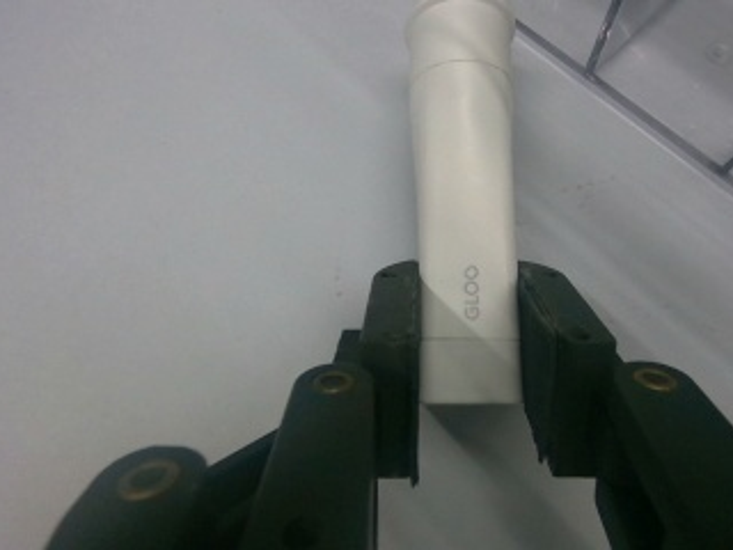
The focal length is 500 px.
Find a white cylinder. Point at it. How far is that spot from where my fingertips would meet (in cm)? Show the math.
Where the fingertips would meet: at (459, 303), depth ≈ 11.2 cm
White cylinder: at (459, 28), depth ≈ 8.9 cm
Forward = object depth − fingertip depth = 8.9 − 11.2 = -2.3 cm
Right of the fingertips ≈ -0.2 cm
Down from the fingertips ≈ -5.1 cm
Straight-line distance = √(forward² + right² + down²) = √((-2.3)² + (-0.2)² + (-5.1)²) = 5.6 cm
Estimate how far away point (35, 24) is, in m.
0.144
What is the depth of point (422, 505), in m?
0.105
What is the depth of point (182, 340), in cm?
11.6
